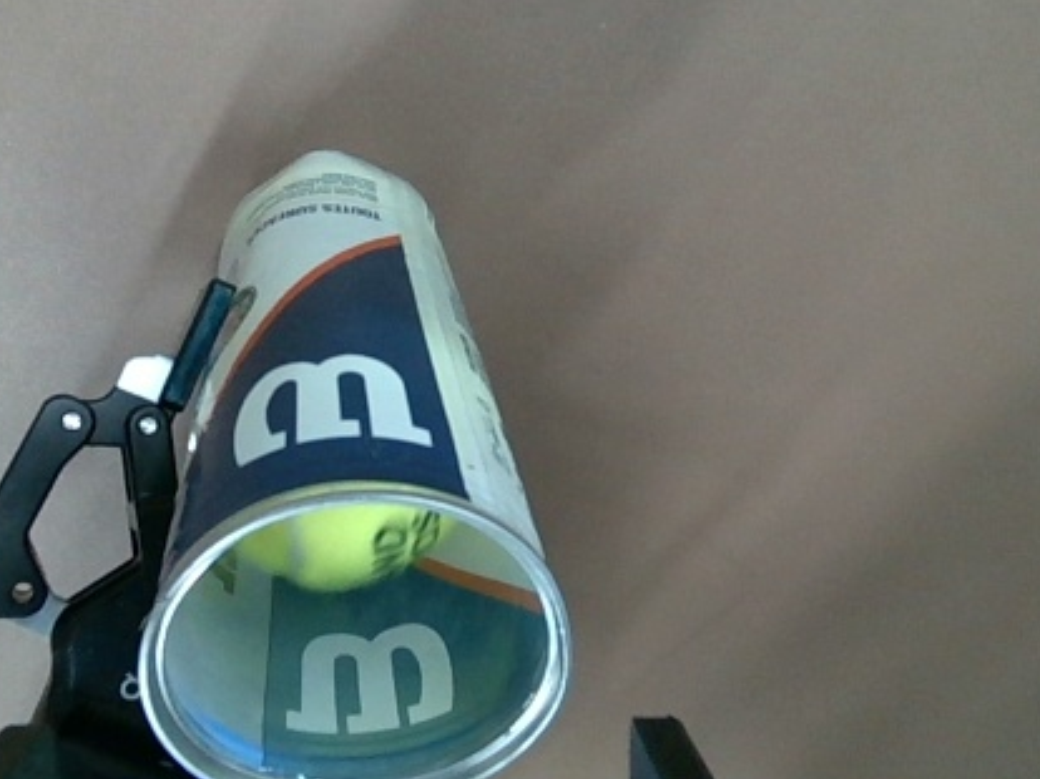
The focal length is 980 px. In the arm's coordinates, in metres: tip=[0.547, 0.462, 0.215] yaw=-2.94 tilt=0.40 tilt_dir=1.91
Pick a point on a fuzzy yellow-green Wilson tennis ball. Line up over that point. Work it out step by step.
Fuzzy yellow-green Wilson tennis ball: at (335, 549)
Where the gripper would land: (342, 543)
Error right in the picture ≈ -0.001 m
Error up in the picture ≈ -0.001 m
Picture right, in the arm's axes = (cos(yaw), sin(yaw)) = (cos(-2.94), sin(-2.94)) = (-0.980, -0.200)
Picture up, in the arm's axes = (-sin(yaw), cos(yaw)) = (0.200, -0.980)
Move = error right * picture right + error up * picture up = -0.001 * (-0.980, -0.200) + (-0.001) * (0.200, -0.980) = (0.001, 0.001) m
Goal = tip + move = (0.547, 0.462) + (0.001, 0.001) = (0.548, 0.463) m
Distance to move = sqrt(0.001^2 + 0.001^2) = 0.001 m
Lined up to begin with (within 0.02 m)? 0.001 < 0.02, so yes
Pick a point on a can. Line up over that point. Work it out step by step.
Can: at (357, 642)
Where the gripper would land: (342, 543)
Error right in the picture ≈ 0.003 m
Error up in the picture ≈ -0.017 m
Picture right, in the arm's axes = (cos(yaw), sin(yaw)) = (cos(-2.94), sin(-2.94)) = (-0.980, -0.200)
Picture up, in the arm's axes = (-sin(yaw), cos(yaw)) = (0.200, -0.980)
Move = error right * picture right + error up * picture up = 0.003 * (-0.980, -0.200) + (-0.017) * (0.200, -0.980) = (-0.006, 0.016) m
Goal = tip + move = (0.547, 0.462) + (-0.006, 0.016) = (0.541, 0.478) m
Distance to move = sqrt((-0.006)^2 + 0.016^2) = 0.017 m
Lined up to begin with (within 0.02 m)? 0.017 < 0.02, so yes
